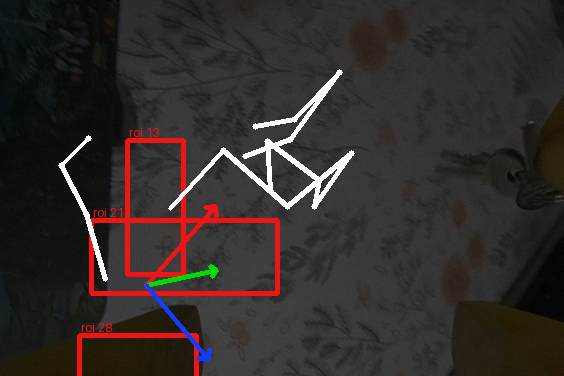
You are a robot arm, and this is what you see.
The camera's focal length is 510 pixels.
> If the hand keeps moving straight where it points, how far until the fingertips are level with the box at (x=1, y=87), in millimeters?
71
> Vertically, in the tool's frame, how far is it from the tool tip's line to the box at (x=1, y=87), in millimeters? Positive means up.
20
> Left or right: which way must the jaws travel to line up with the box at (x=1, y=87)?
left
